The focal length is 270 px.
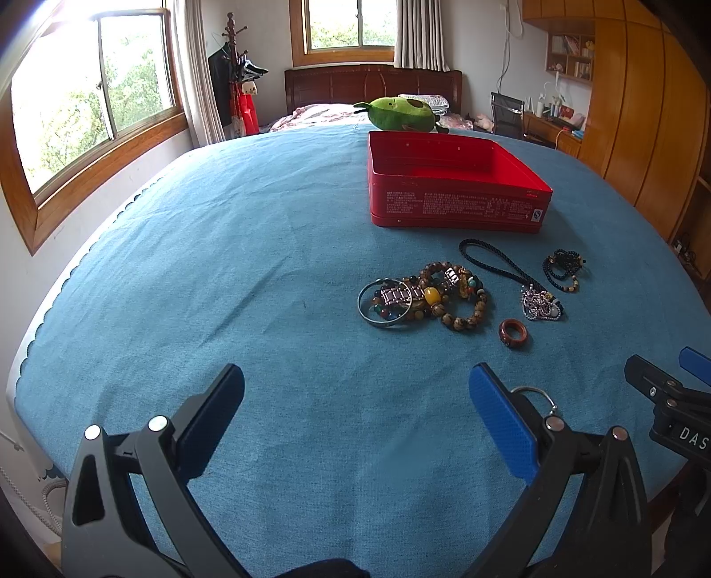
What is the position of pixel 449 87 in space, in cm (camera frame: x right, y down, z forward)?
(96.7, -213.0, 212.4)

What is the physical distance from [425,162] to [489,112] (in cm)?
286.1

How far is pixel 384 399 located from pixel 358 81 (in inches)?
116.39

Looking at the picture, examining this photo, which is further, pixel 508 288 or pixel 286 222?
pixel 286 222

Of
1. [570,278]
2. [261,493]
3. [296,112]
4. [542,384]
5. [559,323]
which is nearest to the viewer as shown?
[261,493]

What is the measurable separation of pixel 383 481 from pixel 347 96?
9.858 feet

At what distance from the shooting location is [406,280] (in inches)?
10.43

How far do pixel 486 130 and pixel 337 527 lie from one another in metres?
3.06

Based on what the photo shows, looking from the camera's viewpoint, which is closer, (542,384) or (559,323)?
(542,384)

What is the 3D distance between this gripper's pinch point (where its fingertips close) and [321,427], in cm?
7.8

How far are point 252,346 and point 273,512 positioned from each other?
0.454 ft

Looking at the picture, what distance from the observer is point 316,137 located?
0.65m

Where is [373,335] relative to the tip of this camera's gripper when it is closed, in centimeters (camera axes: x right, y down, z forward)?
(1.5, 0.1, 9.7)

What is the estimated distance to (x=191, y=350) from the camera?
0.22m

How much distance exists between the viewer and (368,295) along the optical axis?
25.9 cm

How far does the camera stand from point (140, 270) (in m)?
0.30

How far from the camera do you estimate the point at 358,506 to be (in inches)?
5.35

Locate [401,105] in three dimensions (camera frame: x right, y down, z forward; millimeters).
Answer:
(117, -494, 590)

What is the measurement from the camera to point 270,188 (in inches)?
16.81

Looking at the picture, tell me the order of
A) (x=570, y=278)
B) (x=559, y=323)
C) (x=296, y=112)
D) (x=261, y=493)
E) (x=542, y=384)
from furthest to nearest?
(x=296, y=112) > (x=570, y=278) > (x=559, y=323) > (x=542, y=384) > (x=261, y=493)

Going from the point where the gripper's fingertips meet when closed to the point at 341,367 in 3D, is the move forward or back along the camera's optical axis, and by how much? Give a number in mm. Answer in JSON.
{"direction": "forward", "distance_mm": 77}

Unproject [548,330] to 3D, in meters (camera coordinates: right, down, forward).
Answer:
(0.189, 0.037, 0.220)

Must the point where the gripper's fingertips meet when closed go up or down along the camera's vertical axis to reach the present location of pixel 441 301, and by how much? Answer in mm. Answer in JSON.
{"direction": "up", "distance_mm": 27}

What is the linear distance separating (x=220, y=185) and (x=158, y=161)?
56.70 inches

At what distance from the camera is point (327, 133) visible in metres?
0.68

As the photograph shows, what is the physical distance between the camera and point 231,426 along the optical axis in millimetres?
172

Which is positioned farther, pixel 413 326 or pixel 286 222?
pixel 286 222
